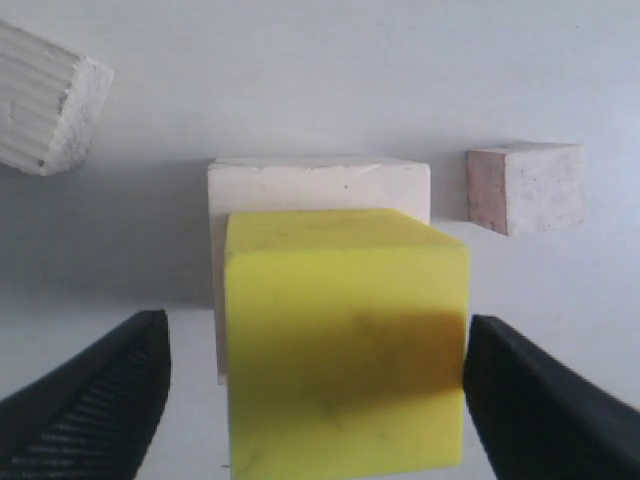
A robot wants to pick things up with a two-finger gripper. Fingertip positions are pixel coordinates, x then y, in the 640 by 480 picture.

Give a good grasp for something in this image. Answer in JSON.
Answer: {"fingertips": [[461, 231], [561, 140]]}

